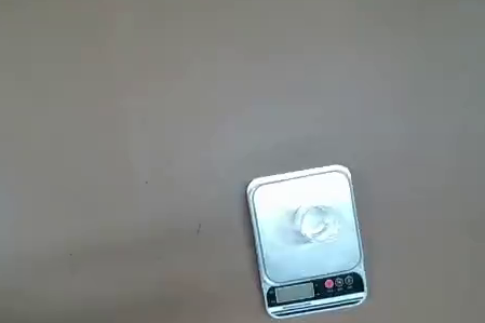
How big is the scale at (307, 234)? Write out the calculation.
Real size ≈ 20.0 cm
Opposite edges: (296, 172), (319, 311)
Apparent size = sqrt((319 - 296)^2 + (311 - 172)^2) = 141 px
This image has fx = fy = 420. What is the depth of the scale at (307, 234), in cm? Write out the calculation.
Depth = focal length * real size / apparent size = 420 * 20.0 / 141 = 59.6 cm
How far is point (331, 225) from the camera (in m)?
0.570
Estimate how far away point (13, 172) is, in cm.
60.1
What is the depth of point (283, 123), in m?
0.595
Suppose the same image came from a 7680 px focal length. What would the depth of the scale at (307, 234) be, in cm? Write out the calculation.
Depth = focal length * real size / apparent size = 7680 * 20.0 / 141 = 1089.4 cm
